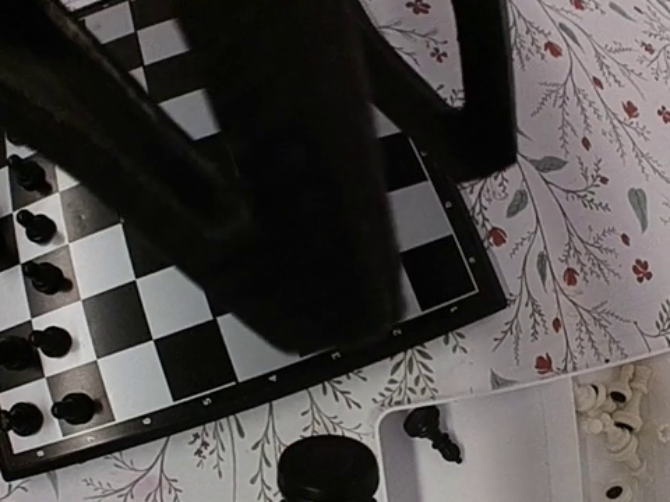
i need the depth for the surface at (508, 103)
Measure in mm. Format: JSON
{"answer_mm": 85}
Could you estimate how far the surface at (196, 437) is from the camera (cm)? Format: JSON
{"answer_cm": 21.9}
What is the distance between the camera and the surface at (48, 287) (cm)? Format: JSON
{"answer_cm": 21.1}
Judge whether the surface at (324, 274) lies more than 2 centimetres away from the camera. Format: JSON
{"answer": true}
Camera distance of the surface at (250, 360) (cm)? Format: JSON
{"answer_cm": 21.6}
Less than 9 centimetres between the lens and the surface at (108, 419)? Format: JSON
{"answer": false}
